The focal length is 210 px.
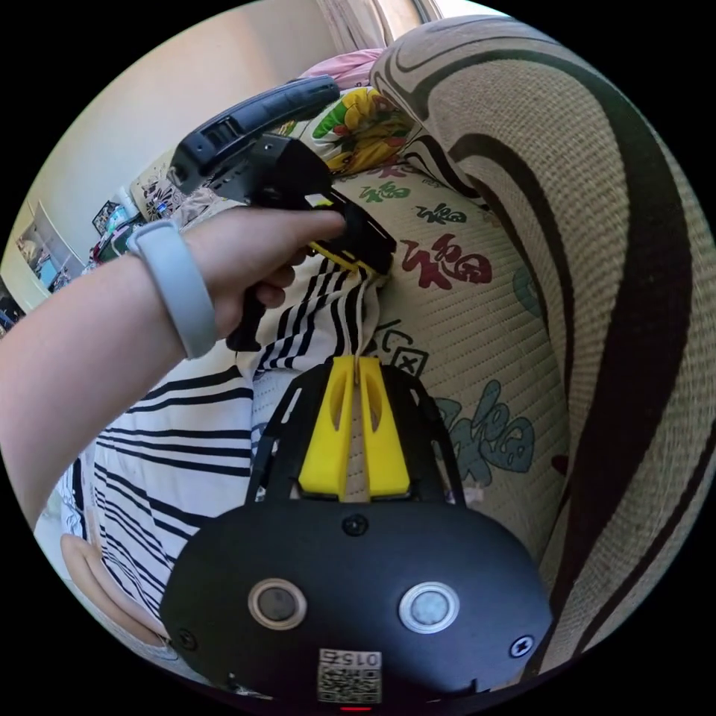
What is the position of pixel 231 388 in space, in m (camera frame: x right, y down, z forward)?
(-0.115, 0.022, 0.167)

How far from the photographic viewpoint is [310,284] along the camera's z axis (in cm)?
21.8

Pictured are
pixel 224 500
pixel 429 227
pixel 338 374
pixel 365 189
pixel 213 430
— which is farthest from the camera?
pixel 365 189

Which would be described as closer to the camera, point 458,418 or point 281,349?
point 458,418

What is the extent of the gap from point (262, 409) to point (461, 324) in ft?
0.621

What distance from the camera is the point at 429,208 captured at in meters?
0.274

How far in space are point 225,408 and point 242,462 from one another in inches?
2.03

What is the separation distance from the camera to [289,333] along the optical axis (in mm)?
189

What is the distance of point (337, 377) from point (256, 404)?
0.351ft

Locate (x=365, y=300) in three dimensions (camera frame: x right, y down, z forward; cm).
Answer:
(0.6, -5.7, 18.4)

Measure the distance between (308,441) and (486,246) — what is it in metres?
0.293

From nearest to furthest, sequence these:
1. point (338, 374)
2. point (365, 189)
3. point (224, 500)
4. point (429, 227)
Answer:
point (338, 374) < point (224, 500) < point (429, 227) < point (365, 189)

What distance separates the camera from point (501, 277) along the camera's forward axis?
0.624ft

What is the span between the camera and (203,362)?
0.192 meters

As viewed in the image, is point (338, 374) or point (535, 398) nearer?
point (338, 374)

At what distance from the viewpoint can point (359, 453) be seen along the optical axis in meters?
0.138

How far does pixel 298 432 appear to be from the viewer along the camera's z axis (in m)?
0.075

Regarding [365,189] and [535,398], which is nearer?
[535,398]

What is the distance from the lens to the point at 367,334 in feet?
0.575

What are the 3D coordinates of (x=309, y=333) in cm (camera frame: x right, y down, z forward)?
(-4.5, -2.7, 18.5)

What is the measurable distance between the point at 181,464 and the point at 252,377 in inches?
4.57

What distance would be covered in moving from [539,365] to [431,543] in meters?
0.177

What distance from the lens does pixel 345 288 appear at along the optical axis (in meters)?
0.196
